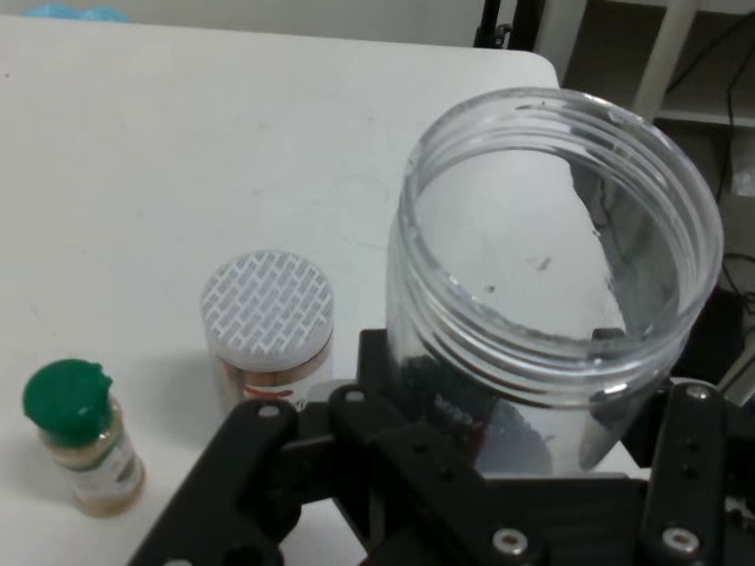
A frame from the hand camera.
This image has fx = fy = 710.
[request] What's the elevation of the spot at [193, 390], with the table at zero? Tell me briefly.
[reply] Its height is 0.0 inches.
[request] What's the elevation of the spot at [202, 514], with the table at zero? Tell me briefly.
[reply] It's 11.2 inches up.
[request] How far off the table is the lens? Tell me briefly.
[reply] The camera is at 15.3 inches.
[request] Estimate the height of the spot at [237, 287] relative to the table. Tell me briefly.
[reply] It's 4.6 inches up.
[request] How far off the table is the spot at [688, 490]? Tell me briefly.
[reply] Its height is 11.4 inches.
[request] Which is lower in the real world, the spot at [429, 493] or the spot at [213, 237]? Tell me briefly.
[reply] It's the spot at [213, 237].
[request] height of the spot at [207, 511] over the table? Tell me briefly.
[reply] It's 11.2 inches up.
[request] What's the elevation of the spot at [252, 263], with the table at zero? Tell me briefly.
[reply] It's 4.6 inches up.
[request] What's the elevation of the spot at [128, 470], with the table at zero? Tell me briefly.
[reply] Its height is 1.2 inches.
